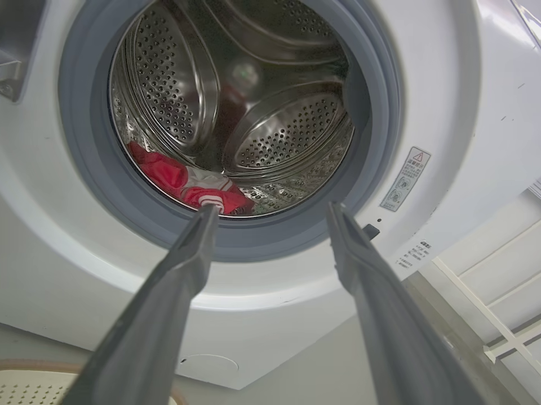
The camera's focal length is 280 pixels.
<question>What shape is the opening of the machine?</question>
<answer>The opening is round.</answer>
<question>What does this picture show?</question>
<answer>Two grey gripper fingers point toward an open front-loading washing machine with a few red and pale cloth items in its metal drum.</answer>
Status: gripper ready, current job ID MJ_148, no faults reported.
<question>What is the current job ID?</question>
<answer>The current job ID is MJ_148.</answer>
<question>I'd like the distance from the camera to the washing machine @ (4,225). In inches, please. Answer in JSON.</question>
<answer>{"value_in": 12.2}</answer>
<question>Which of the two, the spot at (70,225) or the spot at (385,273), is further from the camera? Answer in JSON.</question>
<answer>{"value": "spot at (70,225)"}</answer>
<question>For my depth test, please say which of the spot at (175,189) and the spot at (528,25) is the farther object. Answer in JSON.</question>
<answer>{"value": "spot at (175,189)"}</answer>
